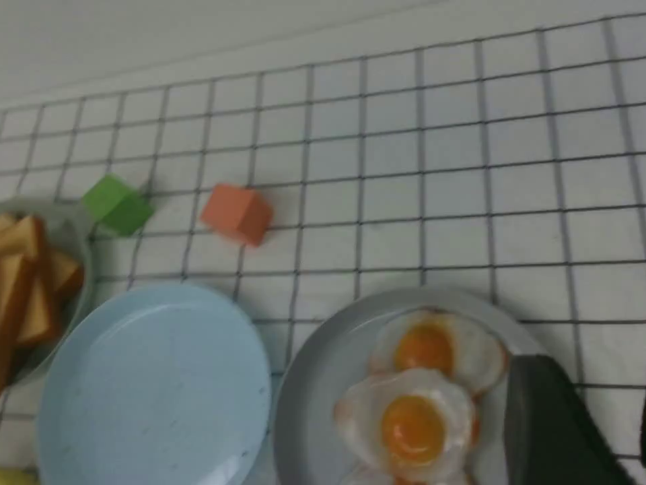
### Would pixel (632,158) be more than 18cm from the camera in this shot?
Yes.

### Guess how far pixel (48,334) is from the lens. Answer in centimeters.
47.3

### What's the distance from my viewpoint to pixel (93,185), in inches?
20.5

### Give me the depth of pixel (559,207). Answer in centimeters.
40.6

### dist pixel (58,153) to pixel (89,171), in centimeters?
5.0

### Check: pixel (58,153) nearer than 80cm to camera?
Yes.

